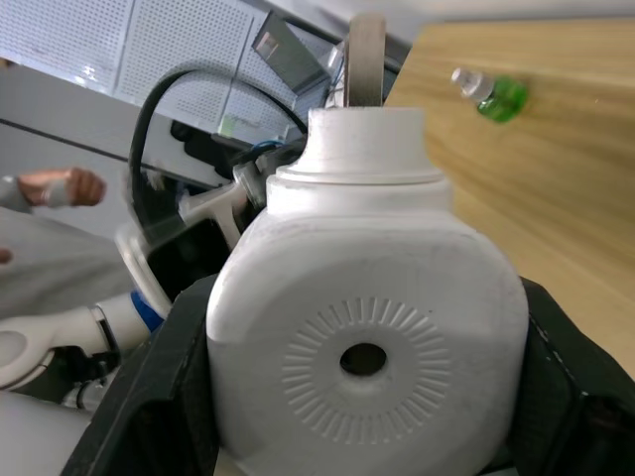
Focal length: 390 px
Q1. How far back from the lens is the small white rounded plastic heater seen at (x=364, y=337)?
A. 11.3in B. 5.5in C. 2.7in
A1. C

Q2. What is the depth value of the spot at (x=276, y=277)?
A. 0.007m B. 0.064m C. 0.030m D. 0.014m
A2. B

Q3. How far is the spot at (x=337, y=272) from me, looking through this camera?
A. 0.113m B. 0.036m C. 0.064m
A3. C

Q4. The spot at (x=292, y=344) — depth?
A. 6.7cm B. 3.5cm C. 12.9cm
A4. A

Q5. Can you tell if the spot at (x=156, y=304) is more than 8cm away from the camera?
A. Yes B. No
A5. A

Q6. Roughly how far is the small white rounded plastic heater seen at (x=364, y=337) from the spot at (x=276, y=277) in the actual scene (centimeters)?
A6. 1.9cm

